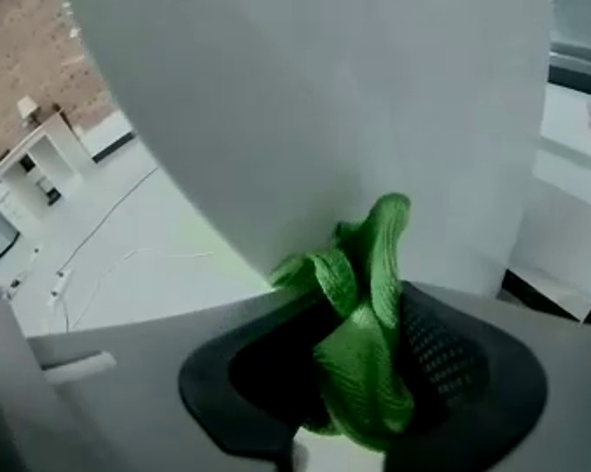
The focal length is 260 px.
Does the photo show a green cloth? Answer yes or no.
yes

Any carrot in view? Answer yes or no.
no

